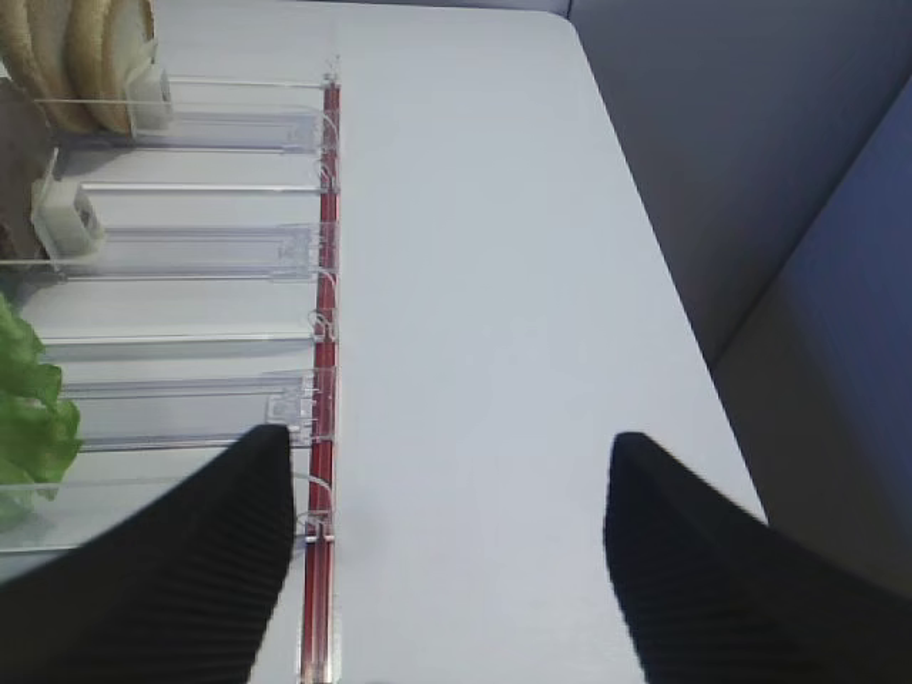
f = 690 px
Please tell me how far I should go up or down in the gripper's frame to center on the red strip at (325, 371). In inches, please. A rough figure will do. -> 3 inches down.
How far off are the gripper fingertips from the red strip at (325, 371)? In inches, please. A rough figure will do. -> 9 inches.
